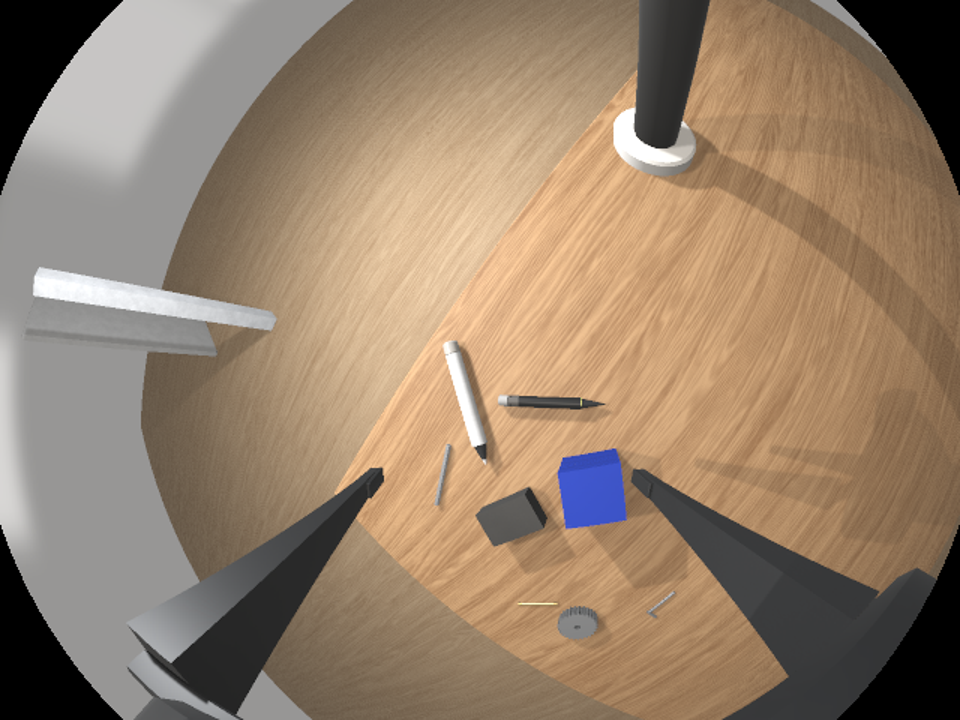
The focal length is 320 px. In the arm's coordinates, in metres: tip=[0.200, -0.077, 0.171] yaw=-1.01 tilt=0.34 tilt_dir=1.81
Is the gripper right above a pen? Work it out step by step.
Pen: pixel (546, 402)
Going straight down, the gripper lands at: (558, 419)
Offset right in the image ~ -0.010 m
Offset up in the image ~ 0.014 m
Image right, in the arm's axes = (cos(yaw), sin(yaw)) = (cos(-1.01), sin(-1.01)) = (0.532, -0.847)
Image up, in the arm's axes = (-sin(yaw), cos(yaw)) = (0.847, 0.532)
Move = offset right * image right + offset up * image up = -0.010 * (0.532, -0.847) + 0.014 * (0.847, 0.532) = (0.007, 0.016) m
Target = tip + move = (0.200, -0.077) + (0.007, 0.016) = (0.207, -0.061) m
Distance to move = sqrt(0.007**2 + 0.016**2) = 0.017 m
Lined up (within 0.02 m)? 0.017 < 0.02, so yes
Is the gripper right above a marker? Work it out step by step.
Marker: pixel (465, 398)
Going straight down, the gripper lands at: (558, 419)
Offset right in the image ~ -0.083 m
Offset up in the image ~ 0.017 m
Image right, in the arm's axes = (cos(yaw), sin(yaw)) = (cos(-1.01), sin(-1.01)) = (0.532, -0.847)
Image up, in the arm's axes = (-sin(yaw), cos(yaw)) = (0.847, 0.532)
Move = offset right * image right + offset up * image up = -0.083 * (0.532, -0.847) + 0.017 * (0.847, 0.532) = (-0.030, 0.079) m
Target = tip + move = (0.200, -0.077) + (-0.030, 0.079) = (0.170, 0.002) m
Distance to move = sqrt((-0.030)**2 + 0.079**2) = 0.085 m
Lined up (within 0.02 m)? 0.085 >= 0.02, so no
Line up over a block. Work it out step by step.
Block: pixel (591, 489)
Going straight down, the gripper lands at: (558, 419)
Offset right in the image ~ 0.033 m
Offset up in the image ~ -0.048 m
Image right, in the arm's axes = (cos(yaw), sin(yaw)) = (cos(-1.01), sin(-1.01)) = (0.532, -0.847)
Image up, in the arm's axes = (-sin(yaw), cos(yaw)) = (0.847, 0.532)
Move = offset right * image right + offset up * image up = 0.033 * (0.532, -0.847) + (-0.048) * (0.847, 0.532) = (-0.023, -0.053) m
Target = tip + move = (0.200, -0.077) + (-0.023, -0.053) = (0.177, -0.130) m
Distance to move = sqrt((-0.023)**2 + (-0.053)**2) = 0.058 m
Already lined up (within 0.02 m)? 0.058 >= 0.02, so no
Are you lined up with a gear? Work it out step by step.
Gear: pixel (578, 623)
Going straight down, the gripper lands at: (558, 419)
Offset right in the image ~ 0.042 m
Offset up in the image ~ -0.219 m
Image right, in the arm's axes = (cos(yaw), sin(yaw)) = (cos(-1.01), sin(-1.01)) = (0.532, -0.847)
Image up, in the arm's axes = (-sin(yaw), cos(yaw)) = (0.847, 0.532)
Move = offset right * image right + offset up * image up = 0.042 * (0.532, -0.847) + (-0.219) * (0.847, 0.532) = (-0.163, -0.152) m
Target = tip + move = (0.200, -0.077) + (-0.163, -0.152) = (0.037, -0.229) m
Distance to move = sqrt((-0.163)**2 + (-0.152)**2) = 0.223 m
Lined up (within 0.02 m)? 0.223 >= 0.02, so no
